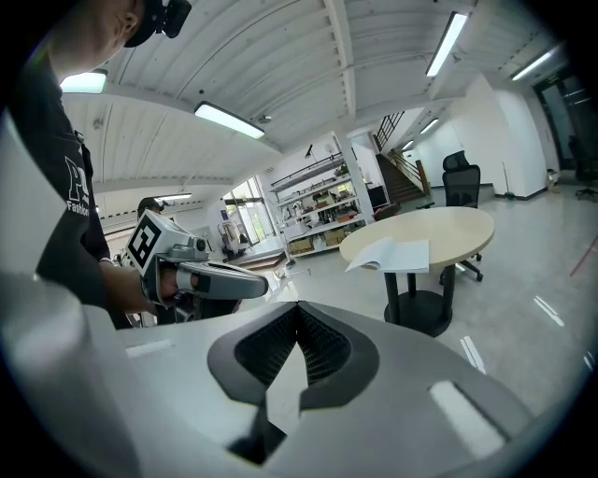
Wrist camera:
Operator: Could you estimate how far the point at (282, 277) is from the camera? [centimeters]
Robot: 272.6 cm
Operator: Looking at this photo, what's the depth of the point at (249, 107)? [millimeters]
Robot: 1670 mm
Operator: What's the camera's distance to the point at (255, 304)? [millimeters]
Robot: 2048 mm
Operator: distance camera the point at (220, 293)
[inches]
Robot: 5.3 in
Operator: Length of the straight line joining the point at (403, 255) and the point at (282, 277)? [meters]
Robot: 2.470 m
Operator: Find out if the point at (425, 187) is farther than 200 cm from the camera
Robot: yes
